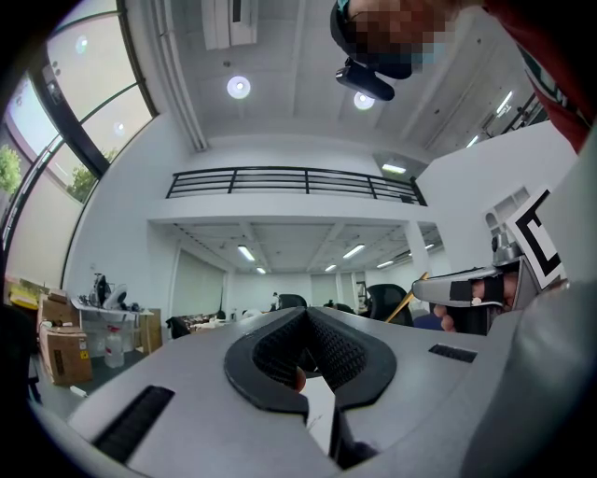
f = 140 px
Comparing the point at (367, 272) and the point at (403, 254), the more distant object is the point at (367, 272).
The segment joining the point at (367, 272) and the point at (427, 269) has a length of 17.4 feet.
Measured from the camera, the point at (347, 114) is 11.5 feet away.
Going straight from the point at (193, 191) to the point at (389, 129) covers 20.8 feet.
The distance between the lens and the point at (427, 269) is 6.7 feet.
The vector from the point at (403, 254) to the point at (275, 265) has a length of 17.8 feet.
The estimated depth of the point at (389, 129) from the camera is 12.6 feet.
